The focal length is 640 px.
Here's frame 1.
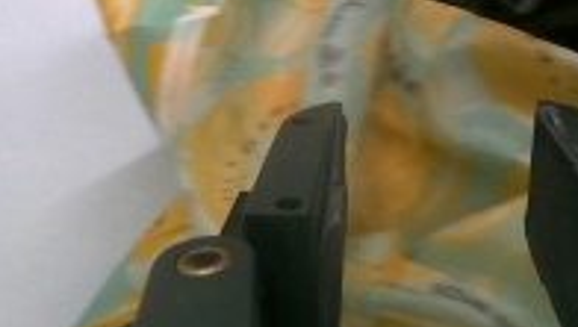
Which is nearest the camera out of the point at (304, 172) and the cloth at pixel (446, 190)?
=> the point at (304, 172)
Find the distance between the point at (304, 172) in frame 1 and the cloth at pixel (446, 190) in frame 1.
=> ~2 inches
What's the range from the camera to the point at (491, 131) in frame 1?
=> ~5 inches
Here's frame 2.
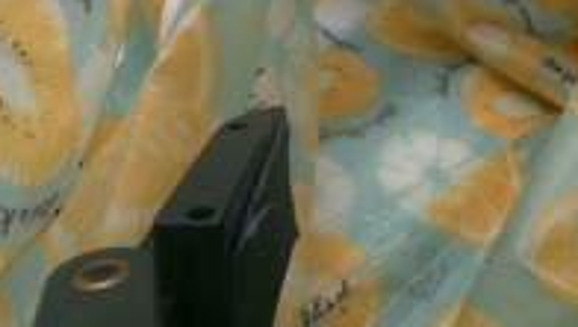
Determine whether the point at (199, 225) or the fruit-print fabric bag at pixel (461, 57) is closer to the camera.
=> the point at (199, 225)
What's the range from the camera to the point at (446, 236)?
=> ~7 inches
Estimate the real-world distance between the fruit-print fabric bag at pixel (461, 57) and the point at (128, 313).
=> ~8 inches
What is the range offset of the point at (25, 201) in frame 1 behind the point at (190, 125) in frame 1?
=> ~2 inches
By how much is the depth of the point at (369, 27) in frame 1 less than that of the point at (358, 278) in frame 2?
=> 2 inches
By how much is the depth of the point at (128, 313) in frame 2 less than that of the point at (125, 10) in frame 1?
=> 4 inches
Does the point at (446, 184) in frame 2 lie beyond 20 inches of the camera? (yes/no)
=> no
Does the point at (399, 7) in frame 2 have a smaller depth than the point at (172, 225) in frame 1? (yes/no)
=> no
